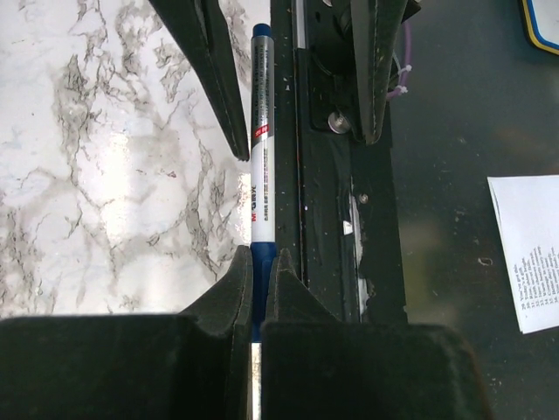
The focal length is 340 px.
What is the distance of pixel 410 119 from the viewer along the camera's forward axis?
46.0 centimetres

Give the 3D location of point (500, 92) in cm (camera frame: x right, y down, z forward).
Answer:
(34.0, -19.0, 52.7)

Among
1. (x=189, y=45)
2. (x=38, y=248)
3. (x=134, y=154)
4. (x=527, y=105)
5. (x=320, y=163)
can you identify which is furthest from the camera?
(x=527, y=105)

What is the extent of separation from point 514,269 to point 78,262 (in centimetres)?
52.7

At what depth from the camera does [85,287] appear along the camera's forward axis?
0.303m

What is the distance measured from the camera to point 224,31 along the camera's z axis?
135mm

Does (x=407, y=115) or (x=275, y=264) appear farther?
(x=407, y=115)

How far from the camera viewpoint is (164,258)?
0.330 meters

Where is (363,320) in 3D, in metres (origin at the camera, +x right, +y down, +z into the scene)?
(0.091, 0.118, 0.380)

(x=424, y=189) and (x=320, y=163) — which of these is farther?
(x=424, y=189)

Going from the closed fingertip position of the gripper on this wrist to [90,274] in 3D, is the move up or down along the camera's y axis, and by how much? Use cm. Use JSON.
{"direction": "down", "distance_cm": 3.6}

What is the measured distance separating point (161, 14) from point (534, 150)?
1.971 ft

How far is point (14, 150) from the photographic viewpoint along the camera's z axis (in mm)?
307

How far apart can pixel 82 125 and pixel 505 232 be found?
1.763ft

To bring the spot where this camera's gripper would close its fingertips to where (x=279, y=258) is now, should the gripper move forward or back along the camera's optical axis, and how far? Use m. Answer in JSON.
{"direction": "back", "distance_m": 0.021}

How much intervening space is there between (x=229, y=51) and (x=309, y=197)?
0.264 metres

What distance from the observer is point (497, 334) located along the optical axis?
1.429ft

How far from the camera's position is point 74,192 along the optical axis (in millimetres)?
316

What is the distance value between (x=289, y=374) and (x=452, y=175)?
497mm

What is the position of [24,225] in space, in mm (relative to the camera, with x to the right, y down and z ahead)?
(-226, 10, 298)

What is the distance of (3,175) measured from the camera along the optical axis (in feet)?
0.985

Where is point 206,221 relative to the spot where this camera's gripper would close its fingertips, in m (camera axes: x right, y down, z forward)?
(-0.071, -0.011, 0.200)

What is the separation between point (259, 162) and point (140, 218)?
228 mm

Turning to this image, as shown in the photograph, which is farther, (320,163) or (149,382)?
(320,163)

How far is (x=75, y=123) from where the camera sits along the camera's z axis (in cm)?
32.8

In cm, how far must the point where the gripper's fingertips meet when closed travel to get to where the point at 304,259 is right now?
23.4

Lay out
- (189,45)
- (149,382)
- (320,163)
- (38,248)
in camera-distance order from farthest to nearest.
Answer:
1. (320,163)
2. (38,248)
3. (189,45)
4. (149,382)
